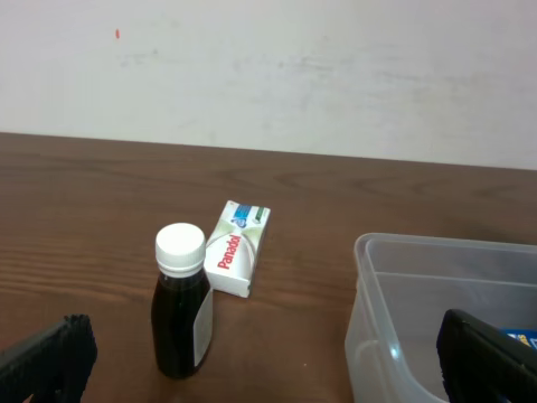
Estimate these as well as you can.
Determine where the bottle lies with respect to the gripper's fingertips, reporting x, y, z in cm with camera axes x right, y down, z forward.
(-4.6, 3.1, 12.9)
